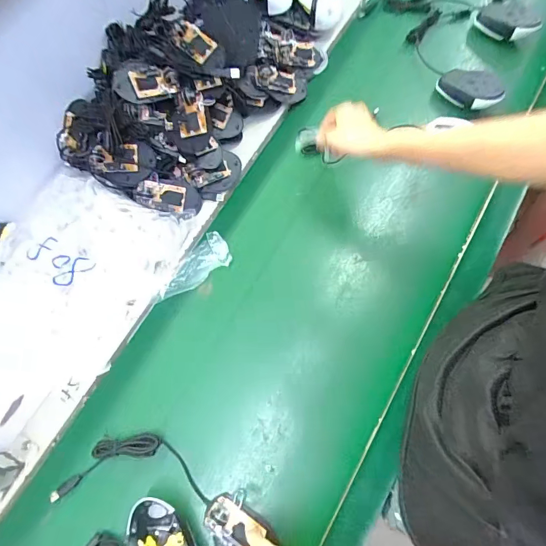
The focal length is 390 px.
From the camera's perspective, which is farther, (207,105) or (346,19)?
(346,19)

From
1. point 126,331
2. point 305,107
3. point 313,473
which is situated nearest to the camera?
point 313,473

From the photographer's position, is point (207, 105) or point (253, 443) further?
point (207, 105)

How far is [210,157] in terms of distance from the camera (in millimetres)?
673

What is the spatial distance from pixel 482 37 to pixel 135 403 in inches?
38.57

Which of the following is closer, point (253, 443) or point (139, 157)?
point (253, 443)

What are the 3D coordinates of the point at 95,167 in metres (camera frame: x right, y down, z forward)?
(-0.288, -0.171, 0.634)

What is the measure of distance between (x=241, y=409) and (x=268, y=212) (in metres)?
0.33

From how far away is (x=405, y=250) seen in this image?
66.2 centimetres

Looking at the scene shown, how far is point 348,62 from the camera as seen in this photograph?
0.80 m

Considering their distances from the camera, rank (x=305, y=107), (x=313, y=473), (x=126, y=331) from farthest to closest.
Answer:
(x=305, y=107) → (x=126, y=331) → (x=313, y=473)

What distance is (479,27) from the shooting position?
31.69 inches

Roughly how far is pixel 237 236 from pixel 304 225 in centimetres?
12.0

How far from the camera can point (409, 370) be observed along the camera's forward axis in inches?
23.23

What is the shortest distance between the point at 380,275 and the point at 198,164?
36.3 cm

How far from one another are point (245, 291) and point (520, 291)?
39.7cm

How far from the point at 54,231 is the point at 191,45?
38.2 centimetres

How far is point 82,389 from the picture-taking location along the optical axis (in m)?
0.60

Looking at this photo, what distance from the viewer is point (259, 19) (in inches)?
28.96

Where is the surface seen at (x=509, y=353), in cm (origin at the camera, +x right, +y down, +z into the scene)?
(22.1, 7.6, 36.5)

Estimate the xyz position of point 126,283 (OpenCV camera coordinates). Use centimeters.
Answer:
(-24.0, 1.8, 63.8)

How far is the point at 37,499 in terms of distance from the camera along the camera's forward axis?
0.55 m

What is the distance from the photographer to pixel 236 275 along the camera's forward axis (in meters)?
0.67
